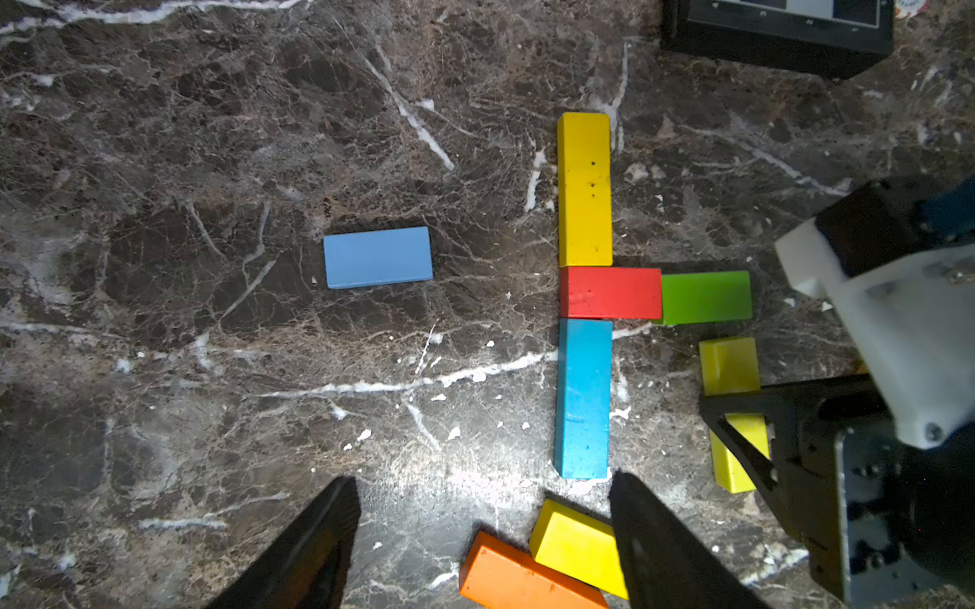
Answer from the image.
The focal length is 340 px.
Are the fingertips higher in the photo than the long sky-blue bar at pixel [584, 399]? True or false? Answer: False.
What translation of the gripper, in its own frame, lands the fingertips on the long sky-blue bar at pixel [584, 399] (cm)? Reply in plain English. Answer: In the end effector's own frame, reaching the long sky-blue bar at pixel [584, 399] takes a move of 6.3 centimetres to the right, 5.6 centimetres down and 9.5 centimetres forward.
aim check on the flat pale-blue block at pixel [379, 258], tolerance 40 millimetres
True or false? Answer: False.
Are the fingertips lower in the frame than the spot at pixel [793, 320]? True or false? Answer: True.
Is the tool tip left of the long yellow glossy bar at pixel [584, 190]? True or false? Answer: True.
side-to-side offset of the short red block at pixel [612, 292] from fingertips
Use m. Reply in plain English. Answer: Measured left/right from the fingertips, the short red block at pixel [612, 292] sits 0.081 metres to the right.
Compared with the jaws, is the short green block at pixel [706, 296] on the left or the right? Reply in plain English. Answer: Horizontally, the short green block at pixel [706, 296] is offset from the gripper to the right.
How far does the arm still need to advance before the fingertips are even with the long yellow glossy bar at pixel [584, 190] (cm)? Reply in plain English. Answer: Along the gripper's pointing direction, the long yellow glossy bar at pixel [584, 190] lies ahead of the fingertips by 15.3 centimetres.
